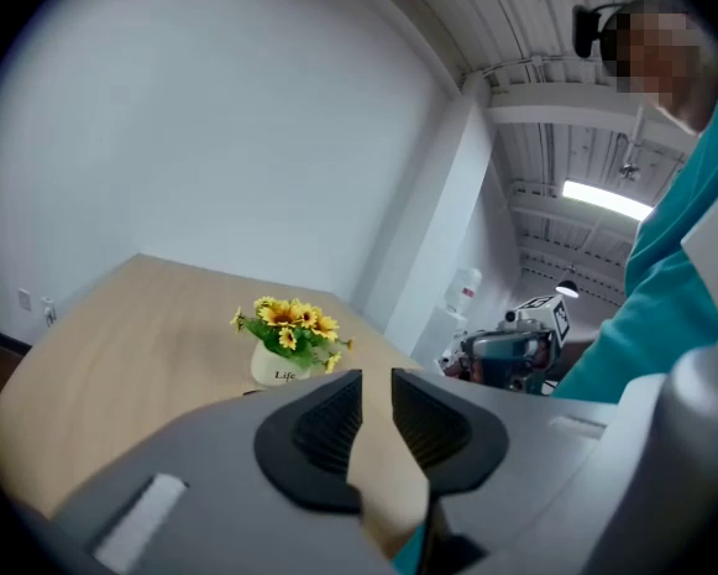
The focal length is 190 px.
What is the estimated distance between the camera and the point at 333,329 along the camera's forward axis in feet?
1.21

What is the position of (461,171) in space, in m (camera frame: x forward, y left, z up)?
(1.067, -0.709, 0.815)

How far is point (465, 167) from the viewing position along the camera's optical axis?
3.527 feet

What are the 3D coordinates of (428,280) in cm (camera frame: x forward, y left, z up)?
(126.2, -48.7, 5.1)

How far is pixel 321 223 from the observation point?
94.6 cm

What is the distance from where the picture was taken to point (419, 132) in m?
1.04

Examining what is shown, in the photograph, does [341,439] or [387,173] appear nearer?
[341,439]

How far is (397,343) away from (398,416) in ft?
4.25

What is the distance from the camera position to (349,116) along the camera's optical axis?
2.545 ft

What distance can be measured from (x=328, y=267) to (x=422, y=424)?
102.0cm

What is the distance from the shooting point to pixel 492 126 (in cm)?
110.0

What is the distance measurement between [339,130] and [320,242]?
0.60 m

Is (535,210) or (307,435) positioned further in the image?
(535,210)

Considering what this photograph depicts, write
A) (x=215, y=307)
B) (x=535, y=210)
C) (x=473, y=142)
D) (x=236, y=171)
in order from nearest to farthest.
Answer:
(x=215, y=307), (x=236, y=171), (x=473, y=142), (x=535, y=210)

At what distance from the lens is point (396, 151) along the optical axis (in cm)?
101.3

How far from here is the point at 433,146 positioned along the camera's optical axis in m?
1.12

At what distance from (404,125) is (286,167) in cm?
83.9

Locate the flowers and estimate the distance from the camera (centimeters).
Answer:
(288, 325), 29.8 centimeters
